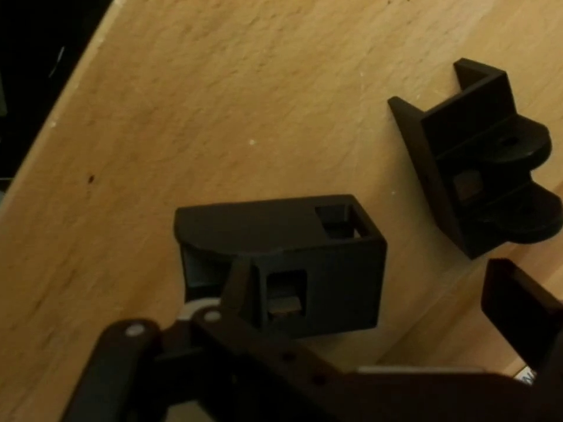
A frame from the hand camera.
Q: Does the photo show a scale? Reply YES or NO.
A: NO
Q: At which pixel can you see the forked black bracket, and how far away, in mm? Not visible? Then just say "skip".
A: (481, 158), 152 millimetres
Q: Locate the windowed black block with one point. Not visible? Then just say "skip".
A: (299, 252)
